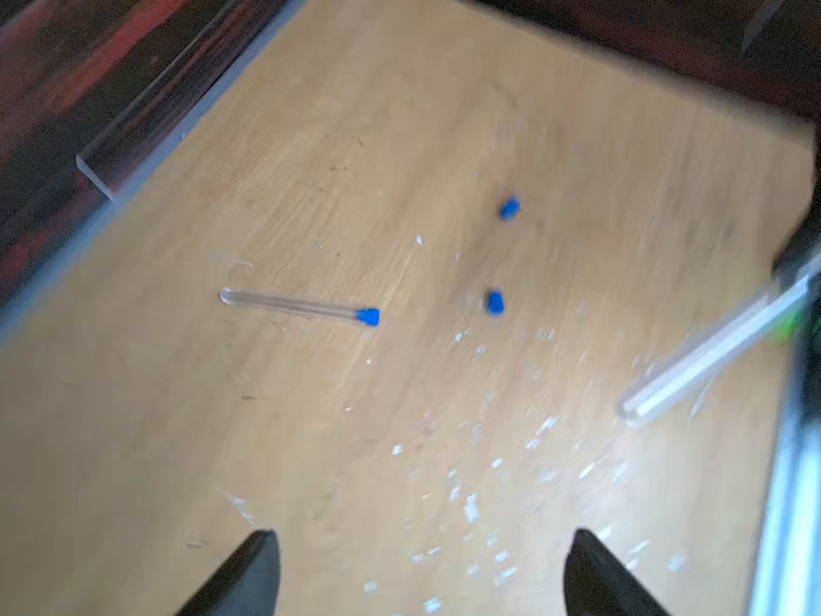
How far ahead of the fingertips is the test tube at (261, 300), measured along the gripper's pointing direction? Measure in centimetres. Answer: 31.1 cm
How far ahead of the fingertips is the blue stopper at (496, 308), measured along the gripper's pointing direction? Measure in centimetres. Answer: 31.2 cm
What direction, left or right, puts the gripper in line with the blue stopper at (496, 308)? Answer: Right
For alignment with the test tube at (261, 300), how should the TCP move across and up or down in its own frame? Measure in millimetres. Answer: Left 153 mm, down 76 mm
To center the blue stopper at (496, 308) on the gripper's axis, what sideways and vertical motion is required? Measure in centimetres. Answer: Right 8.6 cm, down 8.5 cm
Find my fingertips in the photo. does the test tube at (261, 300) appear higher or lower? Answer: Higher
